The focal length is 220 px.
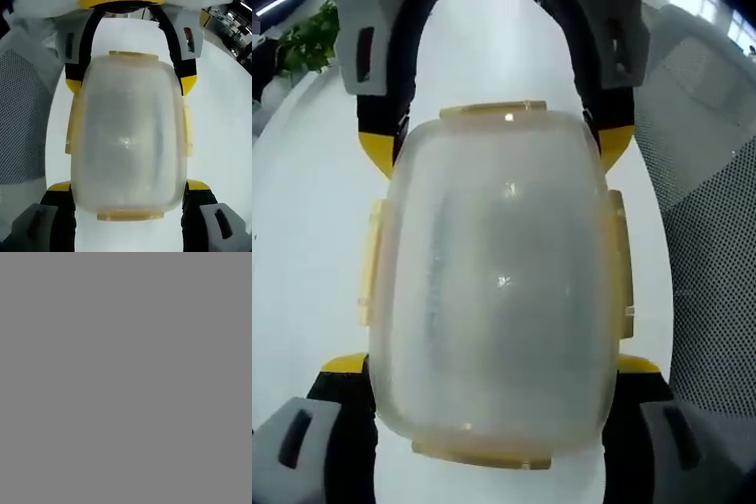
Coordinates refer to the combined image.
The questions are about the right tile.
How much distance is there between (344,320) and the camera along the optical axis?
160mm

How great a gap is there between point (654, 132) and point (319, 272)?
1.315ft

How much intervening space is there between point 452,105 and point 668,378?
1.140 feet

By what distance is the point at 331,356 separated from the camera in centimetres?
15.2

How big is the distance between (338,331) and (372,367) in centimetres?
12.5

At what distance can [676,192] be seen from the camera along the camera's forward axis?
166 mm

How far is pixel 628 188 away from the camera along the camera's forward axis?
6.53 inches

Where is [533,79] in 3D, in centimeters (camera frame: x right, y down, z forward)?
(3.8, -21.5, 21.3)

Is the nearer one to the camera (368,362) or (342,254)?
(368,362)

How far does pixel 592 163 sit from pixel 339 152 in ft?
0.999

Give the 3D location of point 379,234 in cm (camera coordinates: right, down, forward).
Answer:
(-6.3, -0.9, 10.0)

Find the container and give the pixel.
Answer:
(496,284)

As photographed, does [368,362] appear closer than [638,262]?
Yes

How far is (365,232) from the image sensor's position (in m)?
0.179

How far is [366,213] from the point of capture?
0.184m

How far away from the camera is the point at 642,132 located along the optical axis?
19.7 centimetres

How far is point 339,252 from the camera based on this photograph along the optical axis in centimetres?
17.8

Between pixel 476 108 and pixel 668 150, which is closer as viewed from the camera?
pixel 476 108
